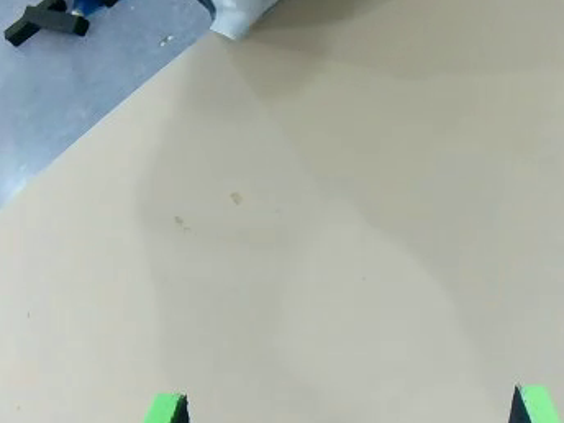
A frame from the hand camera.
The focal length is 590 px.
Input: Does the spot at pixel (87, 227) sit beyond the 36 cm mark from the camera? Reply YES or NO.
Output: YES.
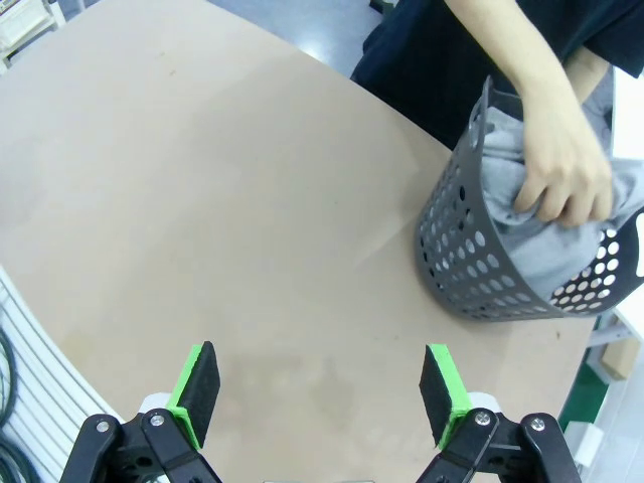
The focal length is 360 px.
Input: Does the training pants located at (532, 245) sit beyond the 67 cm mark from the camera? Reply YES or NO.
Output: NO.
